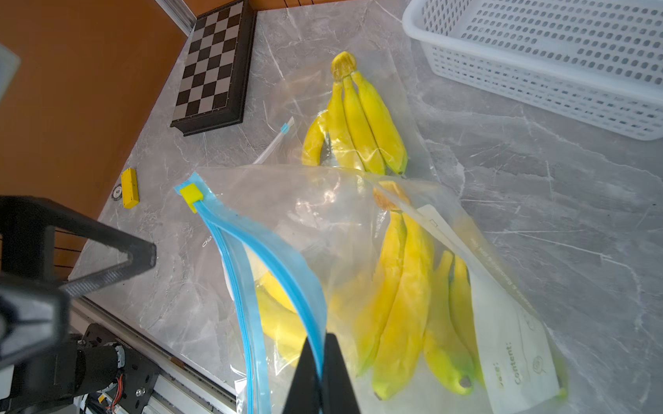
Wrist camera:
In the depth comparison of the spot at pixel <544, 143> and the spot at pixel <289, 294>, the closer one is the spot at pixel <289, 294>.
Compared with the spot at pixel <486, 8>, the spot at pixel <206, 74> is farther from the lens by 133 millimetres.
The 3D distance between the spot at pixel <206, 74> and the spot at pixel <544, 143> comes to 630 millimetres.
